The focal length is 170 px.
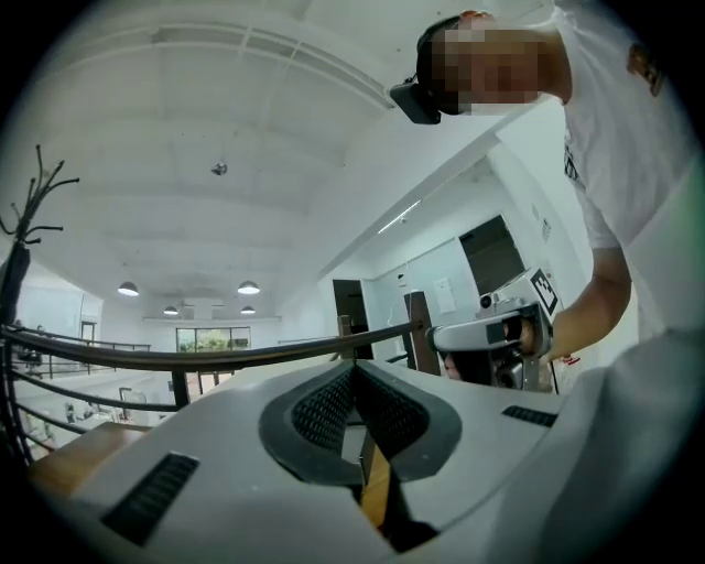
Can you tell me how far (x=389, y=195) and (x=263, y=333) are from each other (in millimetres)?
8678

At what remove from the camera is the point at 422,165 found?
61.62 inches

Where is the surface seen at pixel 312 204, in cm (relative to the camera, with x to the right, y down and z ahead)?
(-103.8, -194.4, 390.9)

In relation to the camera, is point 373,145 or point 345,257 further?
point 345,257

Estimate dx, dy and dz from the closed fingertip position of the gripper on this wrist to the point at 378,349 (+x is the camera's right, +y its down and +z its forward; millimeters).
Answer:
(717, 1950, 4515)

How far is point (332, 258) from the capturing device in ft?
10.37

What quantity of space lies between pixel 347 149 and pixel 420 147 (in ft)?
5.69

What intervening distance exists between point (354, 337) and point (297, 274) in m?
4.06

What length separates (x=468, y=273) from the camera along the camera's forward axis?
127.89 inches

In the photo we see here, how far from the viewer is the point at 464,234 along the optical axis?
129.22 inches

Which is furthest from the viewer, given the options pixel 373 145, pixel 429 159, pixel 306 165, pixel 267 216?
pixel 267 216

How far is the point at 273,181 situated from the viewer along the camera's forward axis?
2.98 meters

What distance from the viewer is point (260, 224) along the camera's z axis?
407.4 cm

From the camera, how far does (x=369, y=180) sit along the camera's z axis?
2.27m

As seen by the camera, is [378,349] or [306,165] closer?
[306,165]

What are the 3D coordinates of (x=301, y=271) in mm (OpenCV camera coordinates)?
(-1470, -276, 4557)

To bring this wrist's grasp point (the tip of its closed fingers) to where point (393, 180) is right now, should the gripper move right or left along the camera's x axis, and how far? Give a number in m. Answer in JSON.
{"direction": "right", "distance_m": 0.507}

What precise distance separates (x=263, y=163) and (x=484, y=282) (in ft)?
16.64

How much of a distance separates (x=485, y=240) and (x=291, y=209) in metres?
4.64

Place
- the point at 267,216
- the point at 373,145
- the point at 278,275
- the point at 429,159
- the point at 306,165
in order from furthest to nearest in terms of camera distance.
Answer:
the point at 278,275 → the point at 267,216 → the point at 306,165 → the point at 373,145 → the point at 429,159

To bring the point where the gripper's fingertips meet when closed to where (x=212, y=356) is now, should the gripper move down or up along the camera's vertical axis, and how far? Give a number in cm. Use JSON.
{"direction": "down", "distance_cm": 34.1}

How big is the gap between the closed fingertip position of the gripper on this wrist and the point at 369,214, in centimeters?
242.2

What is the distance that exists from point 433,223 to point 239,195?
4.63 meters

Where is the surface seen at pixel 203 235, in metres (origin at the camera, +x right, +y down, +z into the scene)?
(-4.284, -1.319, 3.705)

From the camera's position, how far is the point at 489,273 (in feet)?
9.77

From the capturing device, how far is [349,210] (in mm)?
2675

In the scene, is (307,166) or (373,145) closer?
(373,145)
